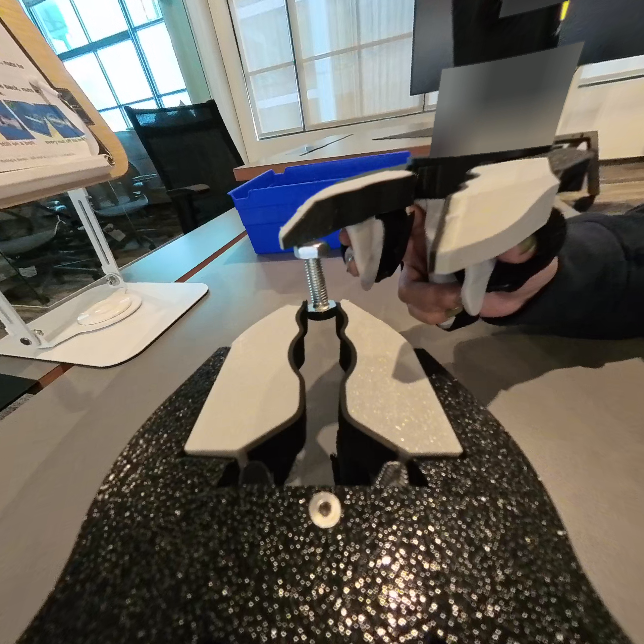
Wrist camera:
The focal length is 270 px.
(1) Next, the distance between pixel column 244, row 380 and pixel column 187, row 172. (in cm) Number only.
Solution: 152.4
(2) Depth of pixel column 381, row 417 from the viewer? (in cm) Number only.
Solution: 7.1
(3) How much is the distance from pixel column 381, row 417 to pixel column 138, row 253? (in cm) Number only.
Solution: 346.6
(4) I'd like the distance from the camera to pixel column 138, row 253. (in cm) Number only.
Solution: 284.1
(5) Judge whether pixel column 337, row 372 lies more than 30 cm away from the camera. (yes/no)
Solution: no
